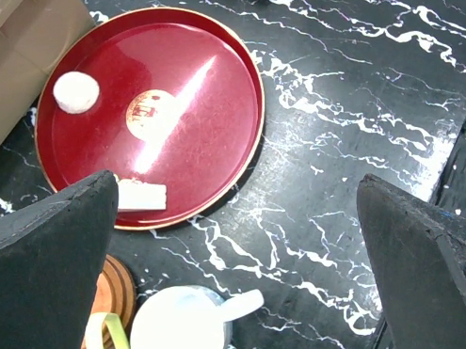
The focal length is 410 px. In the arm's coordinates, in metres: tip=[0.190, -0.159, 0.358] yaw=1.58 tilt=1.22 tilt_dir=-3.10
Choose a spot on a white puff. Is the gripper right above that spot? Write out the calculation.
White puff: pixel (75, 89)
Where the gripper would land: (266, 244)
Offset right in the image ~ -0.246 m
Offset up in the image ~ 0.194 m
Image right, in the arm's axes = (cos(yaw), sin(yaw)) = (cos(1.58), sin(1.58)) = (-0.009, 1.000)
Image up, in the arm's axes = (-sin(yaw), cos(yaw)) = (-1.000, -0.009)
Move = offset right * image right + offset up * image up = -0.246 * (-0.009, 1.000) + 0.194 * (-1.000, -0.009) = (-0.192, -0.248) m
New position = tip + move = (0.190, -0.159) + (-0.192, -0.248) = (-0.002, -0.407) m
Distance to move = sqrt((-0.192)**2 + (-0.248)**2) = 0.314 m
Lined up (within 0.02 m)? 0.314 >= 0.02, so no
